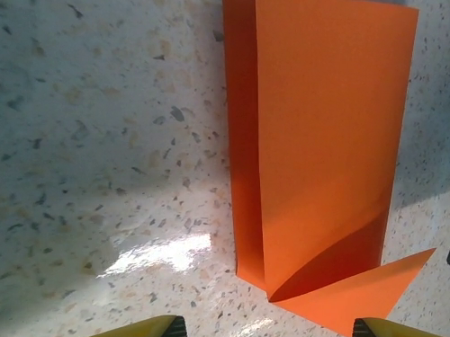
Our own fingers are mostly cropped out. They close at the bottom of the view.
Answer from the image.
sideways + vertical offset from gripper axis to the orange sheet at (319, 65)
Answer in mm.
It's 16 mm right and 61 mm up.
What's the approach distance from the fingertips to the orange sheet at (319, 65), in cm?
About 5.6 cm.
